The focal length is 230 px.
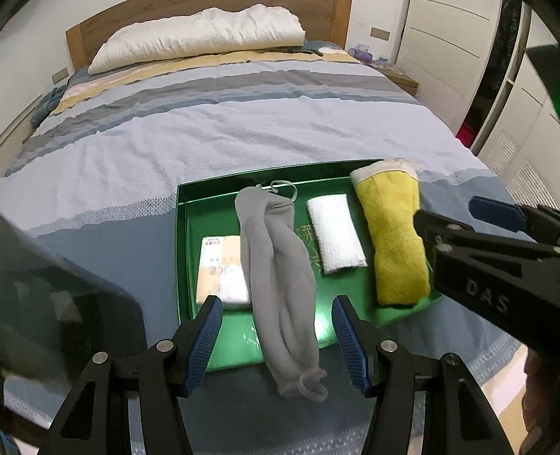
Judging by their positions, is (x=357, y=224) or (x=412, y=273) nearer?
(x=412, y=273)

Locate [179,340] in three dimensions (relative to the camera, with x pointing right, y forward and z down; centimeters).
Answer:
(-3.9, 7.7, 4.4)

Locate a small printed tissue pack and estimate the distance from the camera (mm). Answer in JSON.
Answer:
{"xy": [220, 270], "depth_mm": 210}

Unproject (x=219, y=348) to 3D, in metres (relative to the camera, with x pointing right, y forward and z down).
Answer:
(-0.056, 0.190, 0.112)

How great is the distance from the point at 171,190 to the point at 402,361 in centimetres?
32.4

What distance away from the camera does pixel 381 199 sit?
0.250 meters

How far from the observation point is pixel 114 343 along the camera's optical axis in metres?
0.177

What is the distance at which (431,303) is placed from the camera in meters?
0.222

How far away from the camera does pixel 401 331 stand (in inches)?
8.11

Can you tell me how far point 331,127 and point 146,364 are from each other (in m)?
0.459

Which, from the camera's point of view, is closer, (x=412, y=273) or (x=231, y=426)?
(x=231, y=426)

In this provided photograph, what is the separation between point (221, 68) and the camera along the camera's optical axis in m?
0.666

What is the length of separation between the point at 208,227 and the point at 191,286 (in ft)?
0.251

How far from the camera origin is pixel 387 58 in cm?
128.7

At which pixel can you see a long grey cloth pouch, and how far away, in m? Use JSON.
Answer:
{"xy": [277, 273], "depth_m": 0.198}

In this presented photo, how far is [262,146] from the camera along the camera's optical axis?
0.367m

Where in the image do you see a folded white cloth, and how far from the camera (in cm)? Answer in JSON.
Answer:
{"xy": [336, 232], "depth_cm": 24.6}

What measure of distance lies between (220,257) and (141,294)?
0.102 meters

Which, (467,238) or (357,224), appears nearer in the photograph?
(467,238)

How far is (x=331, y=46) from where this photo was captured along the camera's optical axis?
97.4cm
